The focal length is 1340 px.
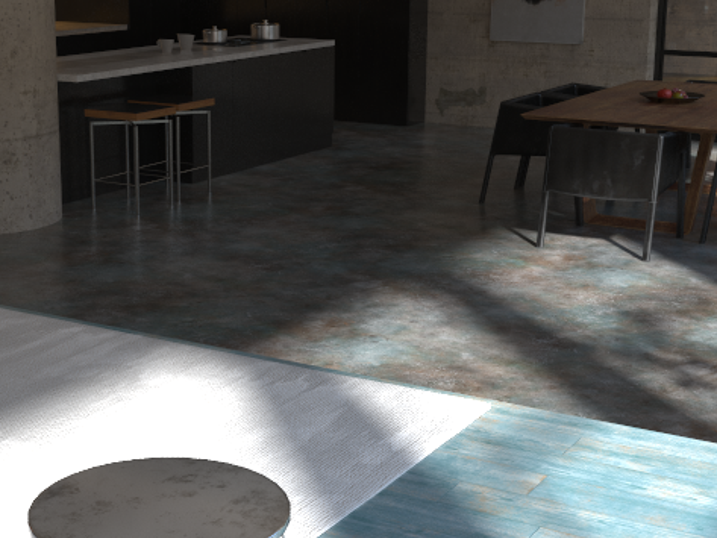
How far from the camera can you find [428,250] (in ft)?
26.9

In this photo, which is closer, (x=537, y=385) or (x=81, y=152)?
(x=537, y=385)

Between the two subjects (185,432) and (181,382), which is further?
(181,382)

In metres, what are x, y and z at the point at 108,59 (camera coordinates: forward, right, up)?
(9.94, -1.87, 1.57)

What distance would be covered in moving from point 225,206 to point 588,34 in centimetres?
484

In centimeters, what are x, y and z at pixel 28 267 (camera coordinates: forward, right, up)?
(765, -190, 1)

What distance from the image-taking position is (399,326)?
21.8ft

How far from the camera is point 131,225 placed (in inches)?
346

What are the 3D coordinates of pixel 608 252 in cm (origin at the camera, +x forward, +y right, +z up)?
(824, 151, 10)

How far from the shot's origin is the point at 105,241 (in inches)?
327

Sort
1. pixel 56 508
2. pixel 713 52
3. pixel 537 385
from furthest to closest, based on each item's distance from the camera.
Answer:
pixel 713 52
pixel 537 385
pixel 56 508

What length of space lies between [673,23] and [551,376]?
7445mm

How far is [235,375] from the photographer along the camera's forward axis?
4448 millimetres

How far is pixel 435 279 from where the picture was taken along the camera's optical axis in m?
7.53

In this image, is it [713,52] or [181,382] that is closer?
[181,382]

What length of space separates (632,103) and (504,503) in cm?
611

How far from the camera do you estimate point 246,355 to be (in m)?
4.68

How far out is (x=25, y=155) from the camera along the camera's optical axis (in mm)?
8472

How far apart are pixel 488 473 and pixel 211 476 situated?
1431 millimetres

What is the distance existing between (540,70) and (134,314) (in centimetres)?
720

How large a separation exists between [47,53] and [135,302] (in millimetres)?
2366

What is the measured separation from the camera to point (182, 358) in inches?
182

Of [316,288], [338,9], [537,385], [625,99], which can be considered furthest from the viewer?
[338,9]
